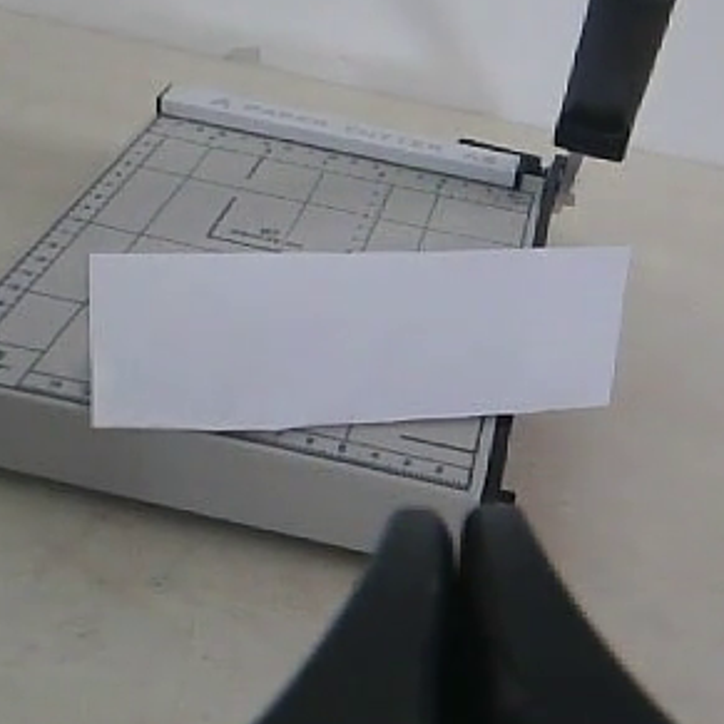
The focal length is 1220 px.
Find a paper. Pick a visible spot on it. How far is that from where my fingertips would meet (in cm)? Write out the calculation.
Where the fingertips would meet: at (457, 592), depth ≈ 12.0 cm
Paper: at (210, 342), depth ≈ 40.4 cm
Ahead = object depth − fingertip depth = 40.4 − 12.0 = 28.4 cm
Right of the fingertips ≈ -8.3 cm
Down from the fingertips ≈ -0.7 cm
Total distance = √(ahead² + right² + down²) = √(28.4² + (-8.3)² + (-0.7)²) = 29.6 cm
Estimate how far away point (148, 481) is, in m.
0.38
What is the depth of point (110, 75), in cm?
66.3
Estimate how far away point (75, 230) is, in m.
0.45
